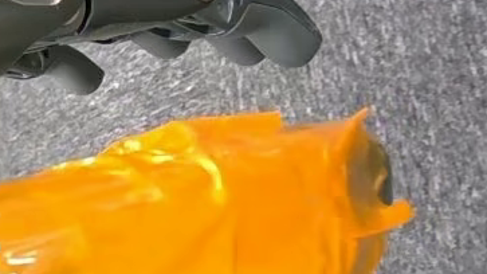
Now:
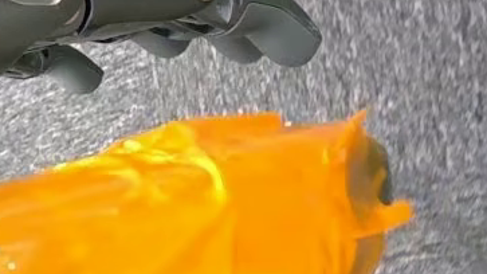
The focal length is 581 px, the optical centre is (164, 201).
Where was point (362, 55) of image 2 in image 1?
[443, 143]
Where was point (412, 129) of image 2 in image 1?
out of view
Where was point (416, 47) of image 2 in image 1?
out of view
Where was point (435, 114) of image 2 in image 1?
out of view
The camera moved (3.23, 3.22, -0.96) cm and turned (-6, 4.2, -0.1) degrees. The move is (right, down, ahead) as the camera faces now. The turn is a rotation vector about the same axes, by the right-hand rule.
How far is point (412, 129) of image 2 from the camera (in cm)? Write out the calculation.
In image 1: out of view, so can't triangulate
Estimated depth ~ 57.6 cm
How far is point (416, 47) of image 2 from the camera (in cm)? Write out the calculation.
In image 1: out of view, so can't triangulate
Estimated depth ~ 57.0 cm
